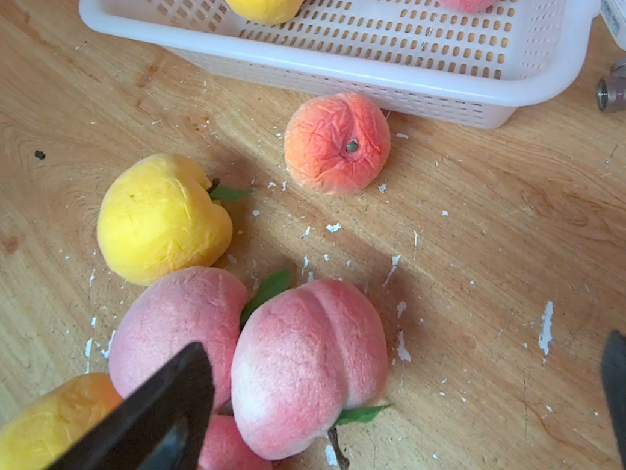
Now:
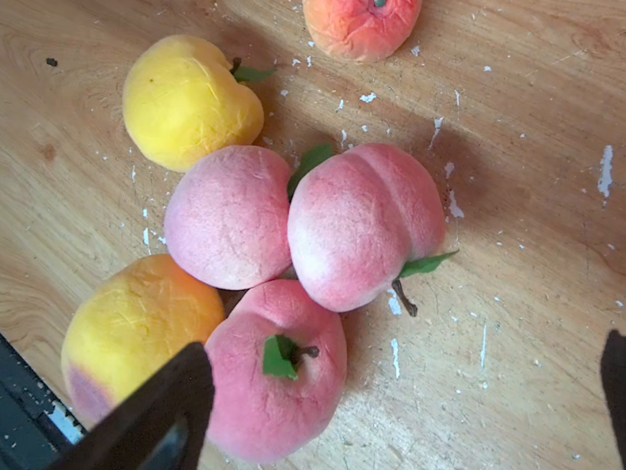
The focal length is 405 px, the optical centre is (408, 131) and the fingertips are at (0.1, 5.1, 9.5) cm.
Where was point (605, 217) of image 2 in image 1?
[544, 376]
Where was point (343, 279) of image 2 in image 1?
[277, 424]
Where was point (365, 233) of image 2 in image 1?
[305, 377]
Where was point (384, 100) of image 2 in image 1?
[348, 231]
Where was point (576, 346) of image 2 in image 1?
out of view
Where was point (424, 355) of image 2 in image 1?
out of view
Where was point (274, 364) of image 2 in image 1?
out of view
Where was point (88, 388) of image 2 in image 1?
out of view
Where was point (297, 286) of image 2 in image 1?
[231, 426]
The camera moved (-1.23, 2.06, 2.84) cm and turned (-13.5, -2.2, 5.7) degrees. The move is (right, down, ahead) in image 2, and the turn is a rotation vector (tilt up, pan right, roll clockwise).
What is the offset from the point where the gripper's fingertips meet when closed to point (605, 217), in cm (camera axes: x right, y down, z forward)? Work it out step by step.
Same point in image 1: (544, 376)
Lens distortion: small
With the camera's turn undone = (544, 376) rotated by (13.5, 2.2, -5.7) degrees = (564, 249)
Disparity in x = 564 − 605 = -41 px
Pixels from centre = 564 − 408 = 156 px
Depth = (focal length × move right − pixels from centre × move ahead) ÷ disparity = (405 × (-1.23) − 156 × 2.84) ÷ (-41) = (-498.15 − 443.04) ÷ (-41) = -941.19 ÷ (-41) = 23.0 cm
Right of the camera ≈ 11.2 cm
Down from the camera ≈ 4.6 cm
From the fingertips = (right, down, depth) − fingertips = (11.2, 4.6, 23.0) − (0.1, 5.1, 9.5) = (11.1, -0.5, 13.5) cm
Would closing now pinch that exact spot? no
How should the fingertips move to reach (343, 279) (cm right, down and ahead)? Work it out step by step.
Same point in image 1: (277, 424)
Lens distortion: small, but non-square pixels can throw off triangulation
Depth by eye ≈ 18.2 cm
Right of the camera ≈ -2.9 cm
Down from the camera ≈ 6.2 cm
From the fingertips = (right, down, depth) − fingertips = (-2.9, 6.2, 18.2) − (0.1, 5.1, 9.5) = (-3.0, 1.1, 8.7) cm
Would closing now pinch that exact spot? no
